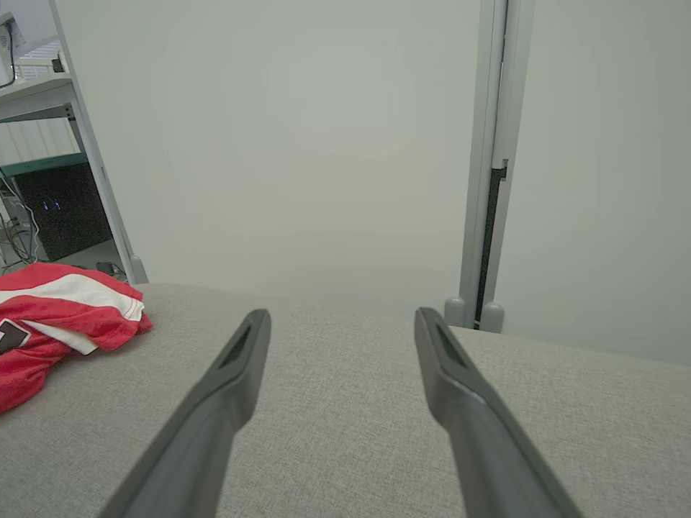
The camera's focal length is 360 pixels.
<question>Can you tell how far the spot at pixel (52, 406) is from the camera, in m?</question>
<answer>About 0.291 m from the camera.</answer>
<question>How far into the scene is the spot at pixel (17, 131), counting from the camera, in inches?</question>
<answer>That's 66.2 in.</answer>
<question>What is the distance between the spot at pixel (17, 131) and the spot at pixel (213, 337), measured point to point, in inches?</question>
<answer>Approximately 83.4 in.</answer>
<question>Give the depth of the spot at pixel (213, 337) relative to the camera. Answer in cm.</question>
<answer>It's about 38.2 cm away.</answer>
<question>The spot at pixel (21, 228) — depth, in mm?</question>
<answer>I'd estimate 1361 mm.</answer>
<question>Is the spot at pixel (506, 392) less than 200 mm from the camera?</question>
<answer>No</answer>
